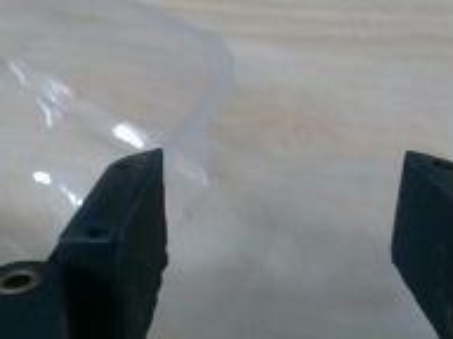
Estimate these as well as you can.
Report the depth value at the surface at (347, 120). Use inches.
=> The surface at (347, 120) sits 8.3 in from the camera.
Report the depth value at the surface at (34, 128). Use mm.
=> The camera sees the surface at (34, 128) at a depth of 240 mm.
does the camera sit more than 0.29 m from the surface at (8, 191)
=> no
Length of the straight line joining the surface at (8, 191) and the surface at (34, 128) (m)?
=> A straight line from the surface at (8, 191) to the surface at (34, 128) would be 0.034 m long.
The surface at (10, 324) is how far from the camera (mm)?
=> Seen from the camera, the surface at (10, 324) lies at a depth of 62 mm.
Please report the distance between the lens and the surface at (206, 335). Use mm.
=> The distance between the lens and the surface at (206, 335) is 176 mm.
